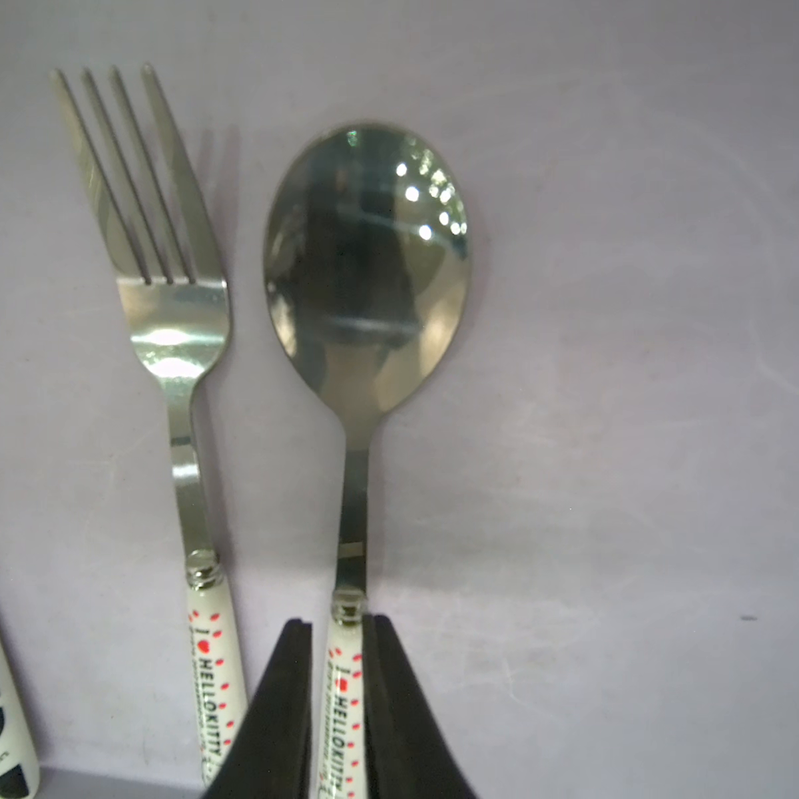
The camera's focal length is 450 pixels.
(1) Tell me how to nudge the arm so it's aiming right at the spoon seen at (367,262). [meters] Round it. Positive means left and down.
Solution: [-0.01, -0.07]
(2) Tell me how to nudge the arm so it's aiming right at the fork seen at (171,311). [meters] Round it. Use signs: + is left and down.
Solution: [+0.03, -0.06]
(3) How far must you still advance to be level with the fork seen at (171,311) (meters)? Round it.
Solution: 0.03
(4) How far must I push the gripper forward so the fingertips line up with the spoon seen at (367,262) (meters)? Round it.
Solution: 0.02
